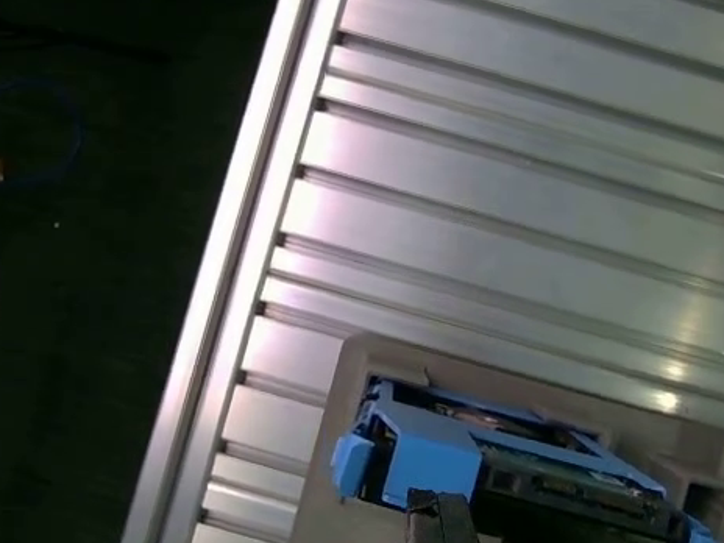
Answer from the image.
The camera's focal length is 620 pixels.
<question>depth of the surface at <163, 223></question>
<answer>46 inches.</answer>
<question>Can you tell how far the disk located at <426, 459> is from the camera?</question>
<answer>7 inches.</answer>
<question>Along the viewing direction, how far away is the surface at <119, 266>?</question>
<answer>46 inches.</answer>
